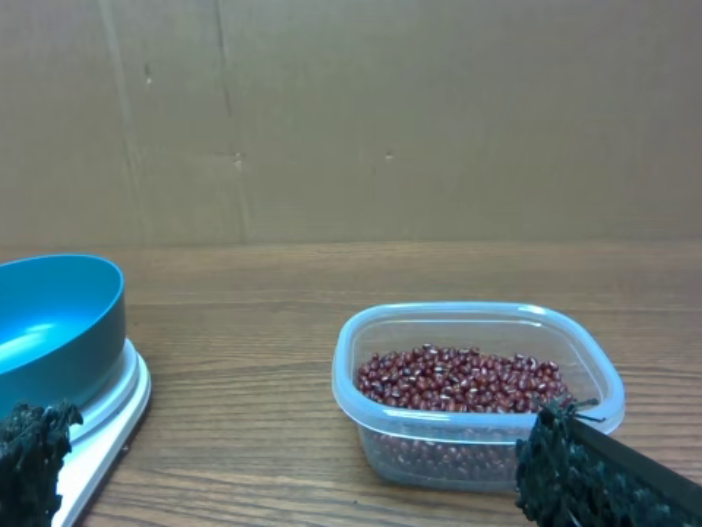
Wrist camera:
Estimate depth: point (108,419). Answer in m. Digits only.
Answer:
0.312
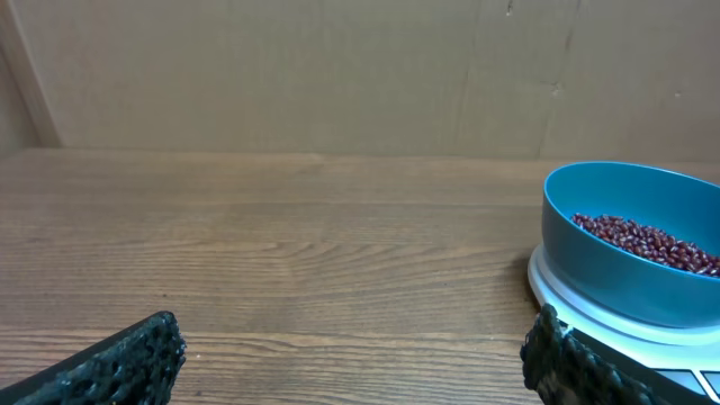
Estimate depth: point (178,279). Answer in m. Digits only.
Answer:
0.343
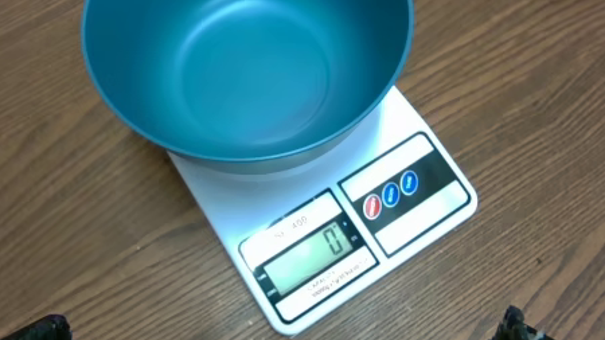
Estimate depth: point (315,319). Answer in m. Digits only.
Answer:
0.251
